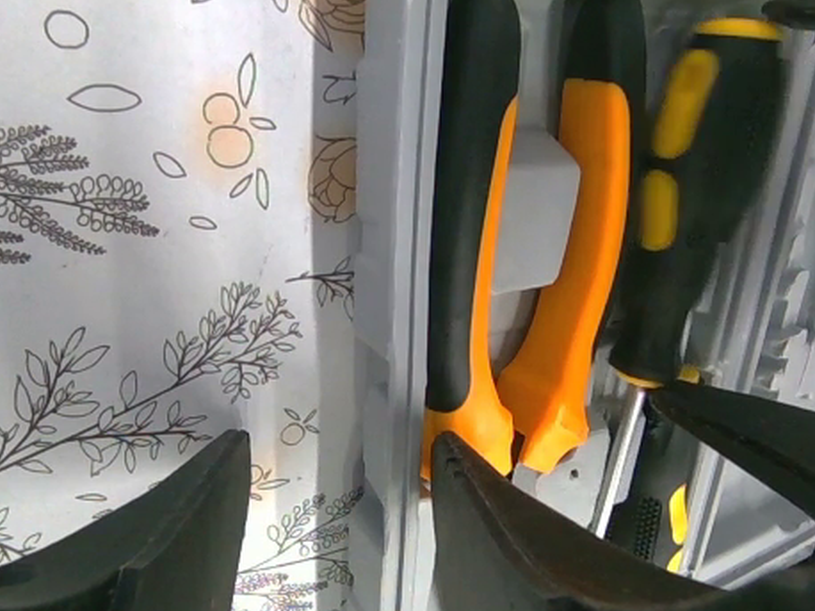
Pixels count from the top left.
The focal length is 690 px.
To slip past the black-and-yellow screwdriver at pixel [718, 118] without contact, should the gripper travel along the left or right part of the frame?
left
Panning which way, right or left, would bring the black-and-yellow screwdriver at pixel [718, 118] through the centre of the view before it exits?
right
